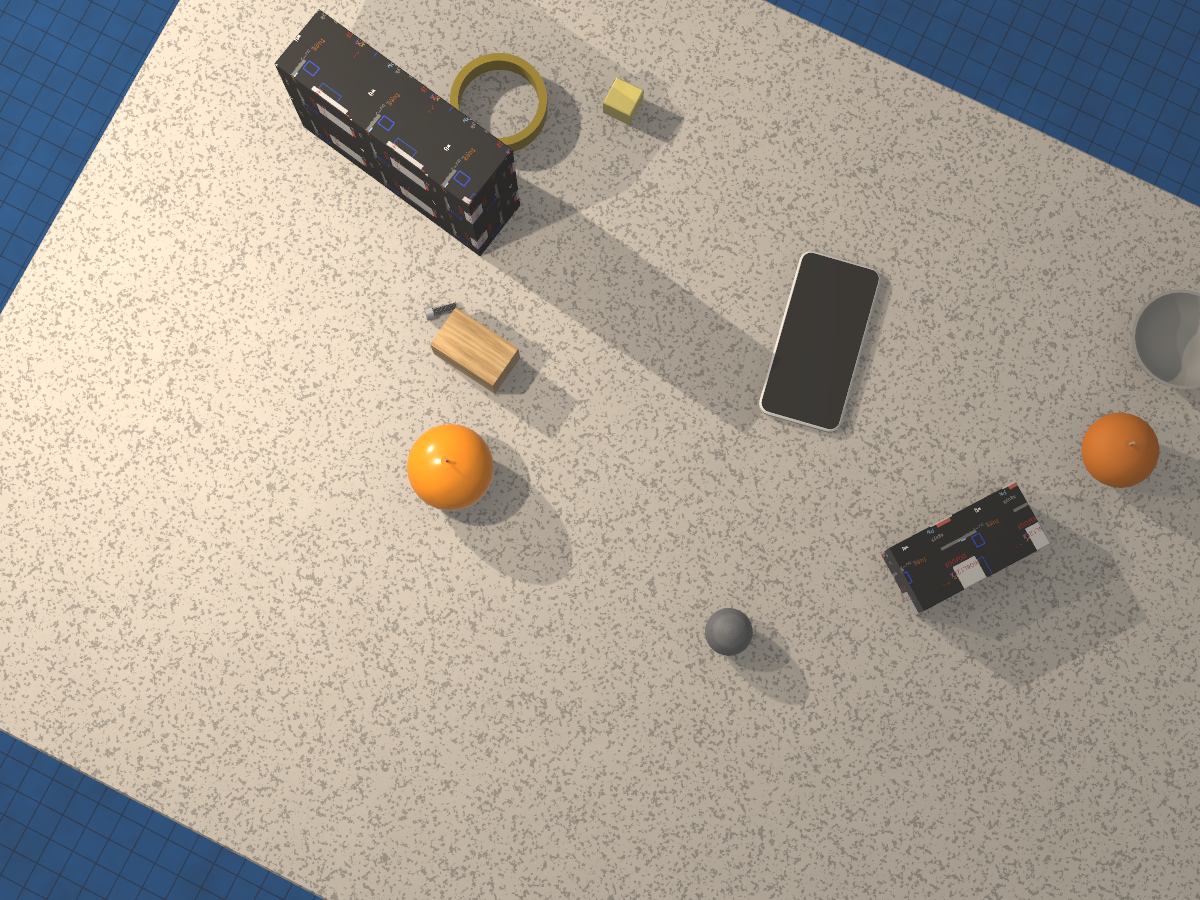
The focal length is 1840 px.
Operator: Along the viewing direction, how far away is the ball at column 728, row 631 (feet)? No need to be exact. Format: JSON
Robot: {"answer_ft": 5}
Operator: What's the camera's distance to the bowl at column 1170, row 338 (feet)? No need to be exact. Format: JSON
Robot: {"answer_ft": 6}
Operator: How far does the point at column 493, row 205 lie from the point of view of this shot (feet)? No need to be exact. Format: JSON
Robot: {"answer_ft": 5}
Operator: Tell me which of the phone at column 819, row 341 and the point at column 58, row 881 sits nearer to the lens. Format: JSON
Robot: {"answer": "phone at column 819, row 341"}
Operator: Any idea how far the block at column 475, row 350 is from the ball at column 728, row 631 (feet)? No need to be exact. Format: JSON
Robot: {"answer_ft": 1}
Operator: What's the distance to the point at column 795, row 395 from the camera position (feet)? No need to be exact. Format: JSON
Robot: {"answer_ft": 6}
